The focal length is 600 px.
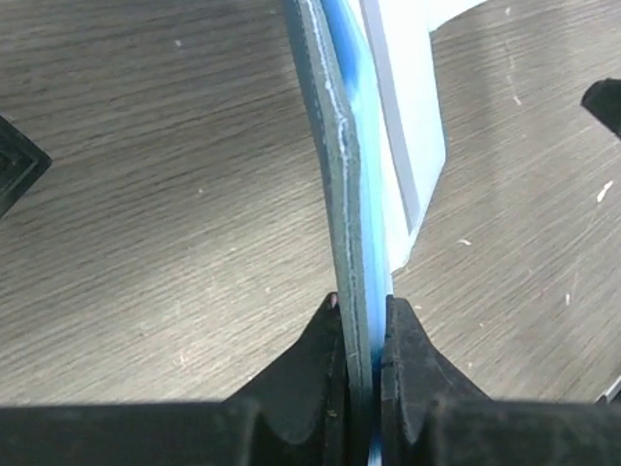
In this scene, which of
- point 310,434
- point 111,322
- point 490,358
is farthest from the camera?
point 490,358

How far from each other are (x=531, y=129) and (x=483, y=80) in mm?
56

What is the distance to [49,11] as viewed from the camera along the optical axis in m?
0.192

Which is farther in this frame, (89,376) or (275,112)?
(275,112)

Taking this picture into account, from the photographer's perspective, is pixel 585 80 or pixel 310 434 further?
pixel 585 80

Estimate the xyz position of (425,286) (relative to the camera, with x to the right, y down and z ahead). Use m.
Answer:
(0.060, 0.028, 0.305)

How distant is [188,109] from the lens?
0.221m

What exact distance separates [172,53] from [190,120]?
0.079ft

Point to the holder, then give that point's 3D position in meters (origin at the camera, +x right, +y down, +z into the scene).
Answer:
(349, 150), at (0.006, -0.013, 0.093)

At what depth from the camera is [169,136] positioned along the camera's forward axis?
21.8 cm

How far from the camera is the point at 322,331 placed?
0.376ft

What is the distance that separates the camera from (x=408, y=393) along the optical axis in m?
0.084

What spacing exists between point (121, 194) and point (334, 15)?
13.1 centimetres

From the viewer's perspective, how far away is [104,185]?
0.205 meters

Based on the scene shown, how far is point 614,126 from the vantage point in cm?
24.6

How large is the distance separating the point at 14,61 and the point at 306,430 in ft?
0.541

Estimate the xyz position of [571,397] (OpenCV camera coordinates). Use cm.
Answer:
(18.7, 11.8, 40.9)

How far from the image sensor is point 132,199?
0.692 feet
